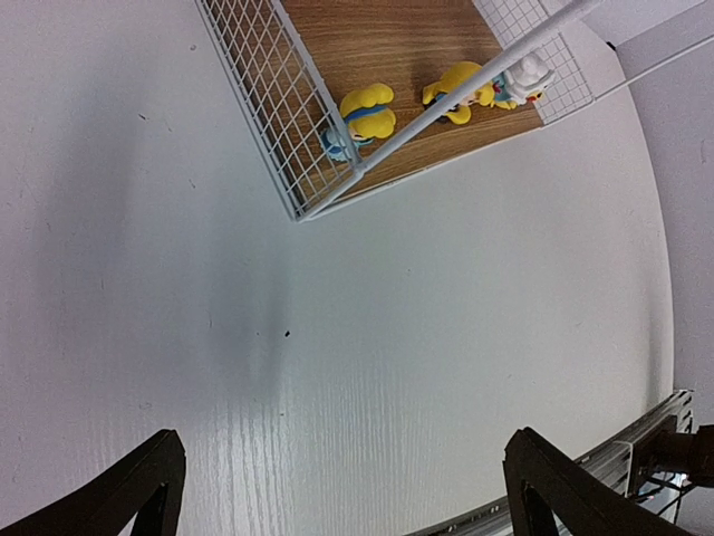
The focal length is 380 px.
> The toy near (370, 120): lateral and vertical shift needed to align the TCP?
1.3 centimeters right, then 7.4 centimeters up.
> how far do I still have to push forward to be even with the toy near (370, 120)
Roughly 14.1 centimeters.
